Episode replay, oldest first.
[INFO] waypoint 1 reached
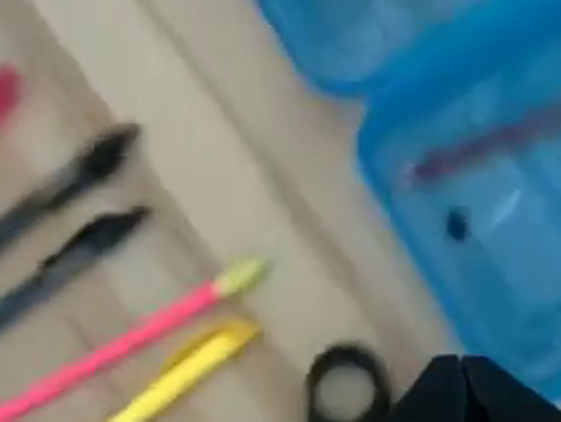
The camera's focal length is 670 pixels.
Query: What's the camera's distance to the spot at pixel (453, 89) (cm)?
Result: 27.4
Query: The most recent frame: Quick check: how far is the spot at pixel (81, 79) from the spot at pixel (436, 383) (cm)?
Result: 27.1
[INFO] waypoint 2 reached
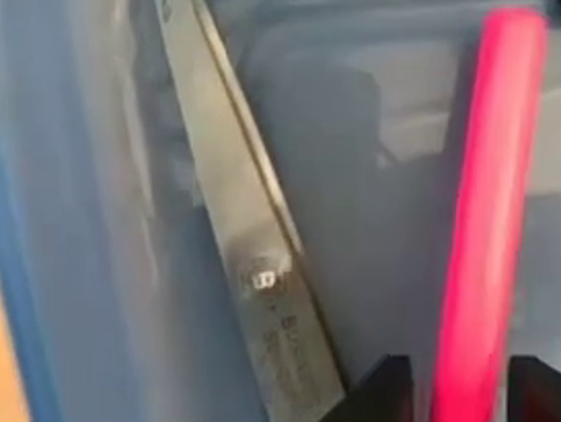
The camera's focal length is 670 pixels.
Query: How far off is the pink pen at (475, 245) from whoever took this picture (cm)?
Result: 9.7
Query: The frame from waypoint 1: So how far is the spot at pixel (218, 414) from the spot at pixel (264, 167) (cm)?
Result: 10.8
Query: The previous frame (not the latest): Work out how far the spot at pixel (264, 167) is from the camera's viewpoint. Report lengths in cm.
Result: 30.0
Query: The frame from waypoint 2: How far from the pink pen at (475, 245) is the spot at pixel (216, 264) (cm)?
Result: 3.9
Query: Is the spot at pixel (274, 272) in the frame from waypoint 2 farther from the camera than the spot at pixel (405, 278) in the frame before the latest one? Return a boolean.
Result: false
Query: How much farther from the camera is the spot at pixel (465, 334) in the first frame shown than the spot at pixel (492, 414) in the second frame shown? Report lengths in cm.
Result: 17.4
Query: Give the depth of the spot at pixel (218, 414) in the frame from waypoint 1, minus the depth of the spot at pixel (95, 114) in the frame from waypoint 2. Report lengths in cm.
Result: 18.4
